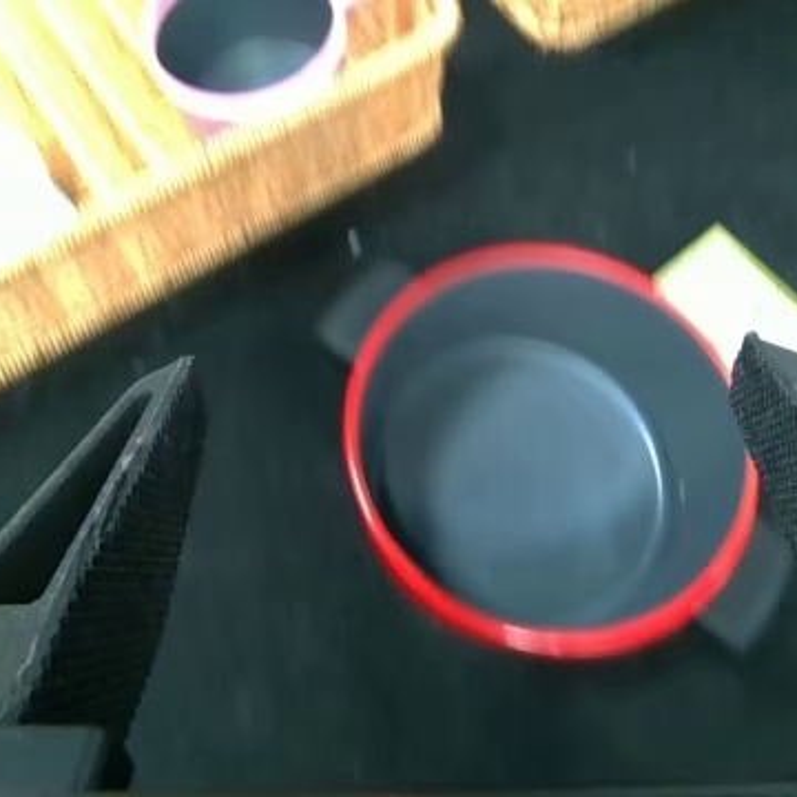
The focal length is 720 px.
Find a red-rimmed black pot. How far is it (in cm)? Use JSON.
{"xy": [550, 468], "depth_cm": 31.2}
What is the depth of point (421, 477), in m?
0.31
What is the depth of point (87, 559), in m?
0.08
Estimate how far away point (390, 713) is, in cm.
27.5
